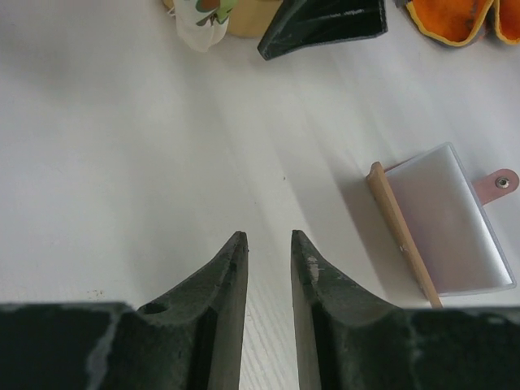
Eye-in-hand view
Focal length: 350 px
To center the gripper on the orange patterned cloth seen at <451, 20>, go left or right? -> Hmm, right.
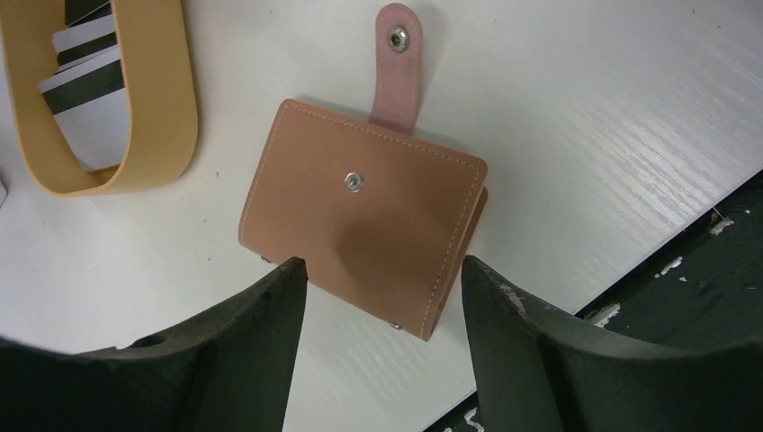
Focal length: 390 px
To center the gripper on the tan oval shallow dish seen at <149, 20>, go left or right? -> Hmm, left.
